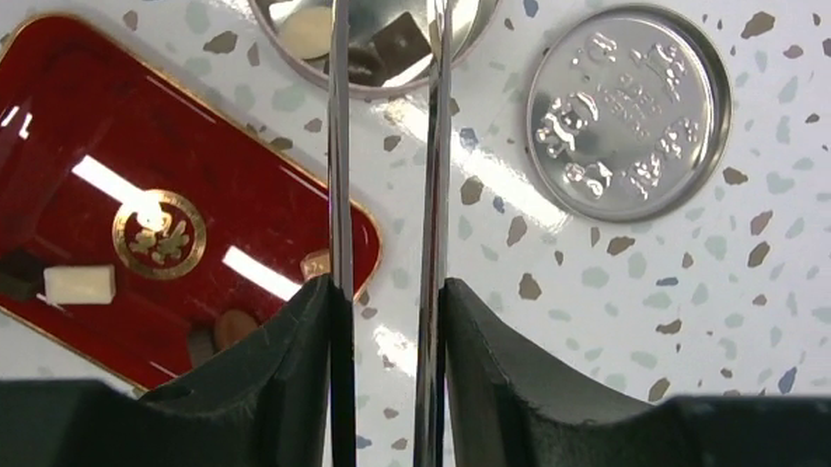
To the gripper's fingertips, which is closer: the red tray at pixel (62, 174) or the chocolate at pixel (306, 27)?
chocolate
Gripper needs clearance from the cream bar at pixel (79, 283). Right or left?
right
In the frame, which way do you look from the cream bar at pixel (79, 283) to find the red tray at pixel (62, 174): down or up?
up
